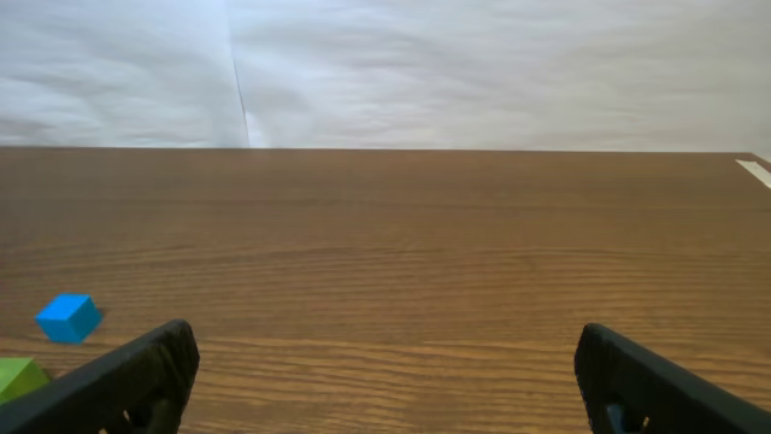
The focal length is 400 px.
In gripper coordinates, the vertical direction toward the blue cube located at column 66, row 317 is down.
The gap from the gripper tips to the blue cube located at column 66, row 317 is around 317mm.
